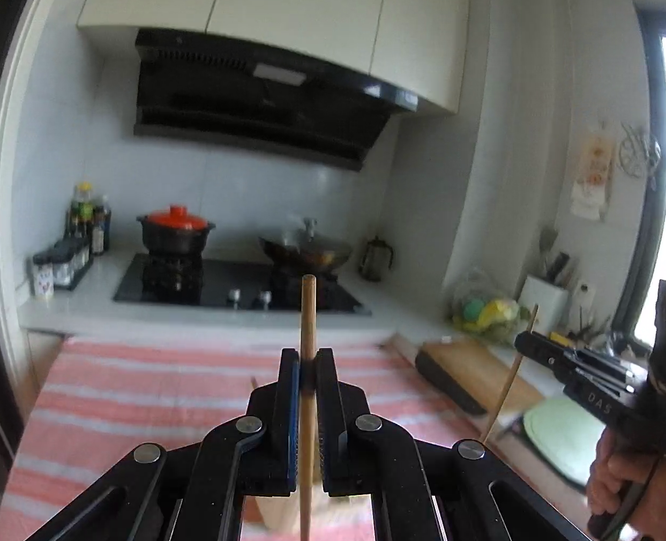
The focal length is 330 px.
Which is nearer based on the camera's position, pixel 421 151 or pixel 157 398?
pixel 157 398

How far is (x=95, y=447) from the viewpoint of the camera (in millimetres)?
347

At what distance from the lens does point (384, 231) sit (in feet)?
4.658

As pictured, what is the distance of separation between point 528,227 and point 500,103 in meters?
0.450

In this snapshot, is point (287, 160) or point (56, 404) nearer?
point (56, 404)

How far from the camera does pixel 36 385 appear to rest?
547 millimetres

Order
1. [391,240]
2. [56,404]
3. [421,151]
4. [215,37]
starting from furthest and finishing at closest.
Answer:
1. [391,240]
2. [421,151]
3. [215,37]
4. [56,404]

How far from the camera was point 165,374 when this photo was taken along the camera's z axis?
0.574 metres

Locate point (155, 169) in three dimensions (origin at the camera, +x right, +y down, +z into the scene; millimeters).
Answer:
(-640, -373, 1040)

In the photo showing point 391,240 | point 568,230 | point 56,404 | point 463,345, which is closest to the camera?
point 56,404

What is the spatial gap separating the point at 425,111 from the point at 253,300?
933 millimetres

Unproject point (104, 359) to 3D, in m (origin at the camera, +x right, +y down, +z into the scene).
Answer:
(-0.464, 0.184, 0.544)

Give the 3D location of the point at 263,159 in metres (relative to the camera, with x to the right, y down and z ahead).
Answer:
(-0.261, -0.425, 1.199)

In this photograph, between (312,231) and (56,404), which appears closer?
(56,404)

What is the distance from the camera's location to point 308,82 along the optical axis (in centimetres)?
92.6

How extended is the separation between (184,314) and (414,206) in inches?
36.42

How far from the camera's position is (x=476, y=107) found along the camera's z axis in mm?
961

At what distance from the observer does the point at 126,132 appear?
0.948 metres

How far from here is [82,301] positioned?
630 millimetres

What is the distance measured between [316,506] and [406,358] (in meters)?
0.606

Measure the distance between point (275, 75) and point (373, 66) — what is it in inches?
11.91

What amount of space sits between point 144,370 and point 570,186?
138.4 centimetres

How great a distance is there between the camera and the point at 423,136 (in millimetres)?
1218
